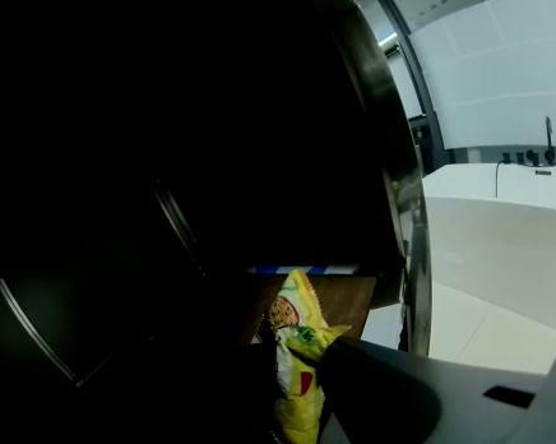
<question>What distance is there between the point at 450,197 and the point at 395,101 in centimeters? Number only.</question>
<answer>95.1</answer>
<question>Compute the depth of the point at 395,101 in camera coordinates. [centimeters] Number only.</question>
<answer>11.7</answer>
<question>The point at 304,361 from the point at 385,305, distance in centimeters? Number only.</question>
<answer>9.2</answer>
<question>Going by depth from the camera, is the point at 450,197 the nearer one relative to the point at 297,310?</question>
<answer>No</answer>
